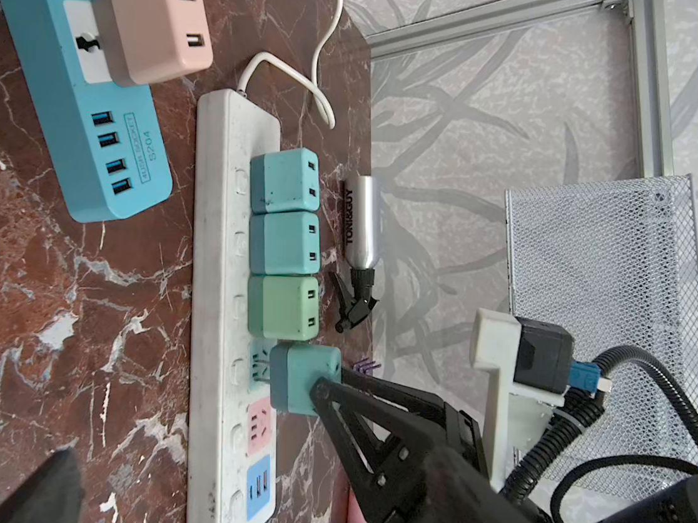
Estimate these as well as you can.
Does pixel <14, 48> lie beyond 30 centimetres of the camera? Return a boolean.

false

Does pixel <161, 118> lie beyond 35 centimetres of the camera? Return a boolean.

false

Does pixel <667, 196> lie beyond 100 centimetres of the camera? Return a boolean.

false

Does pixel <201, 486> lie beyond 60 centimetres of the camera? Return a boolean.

false

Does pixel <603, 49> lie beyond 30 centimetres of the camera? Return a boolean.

true

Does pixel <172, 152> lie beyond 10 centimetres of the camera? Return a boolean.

true

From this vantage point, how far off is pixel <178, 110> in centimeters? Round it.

27 centimetres

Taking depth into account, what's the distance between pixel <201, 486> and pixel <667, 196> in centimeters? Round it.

57 centimetres

